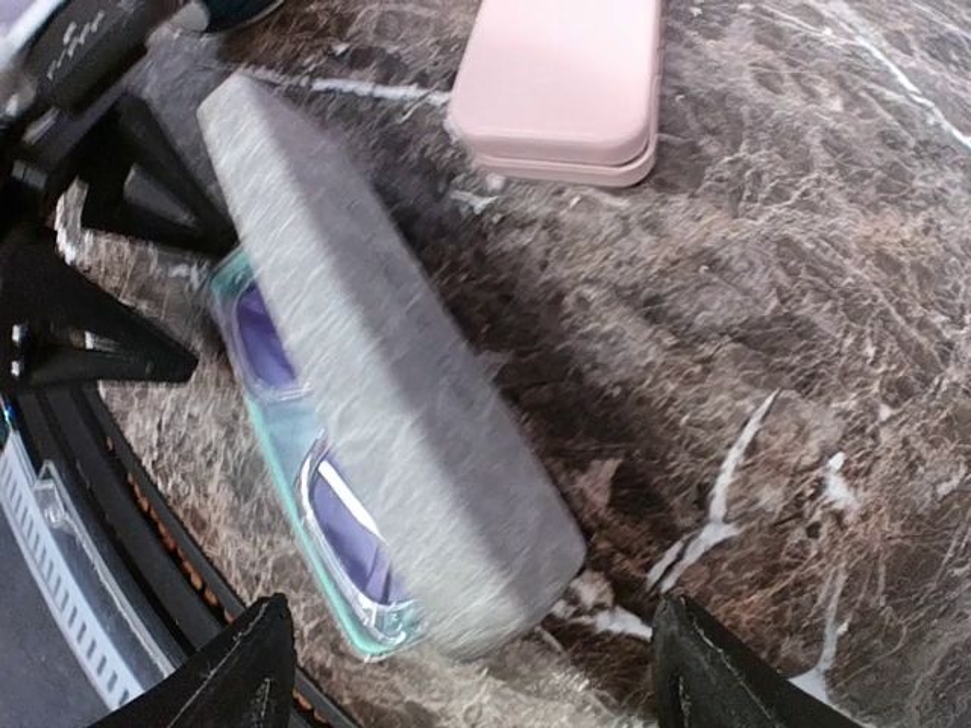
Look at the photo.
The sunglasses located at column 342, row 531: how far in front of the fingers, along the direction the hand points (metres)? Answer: 0.043 m
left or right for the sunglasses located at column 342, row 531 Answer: Left
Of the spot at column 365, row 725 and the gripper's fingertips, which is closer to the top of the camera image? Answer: The gripper's fingertips
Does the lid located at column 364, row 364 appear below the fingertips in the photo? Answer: No
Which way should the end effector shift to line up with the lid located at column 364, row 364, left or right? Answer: Left
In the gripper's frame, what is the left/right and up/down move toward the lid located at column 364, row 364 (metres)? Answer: Left by 0.019 m, then up by 0.049 m
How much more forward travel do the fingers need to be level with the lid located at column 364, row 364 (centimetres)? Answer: 1.9 cm
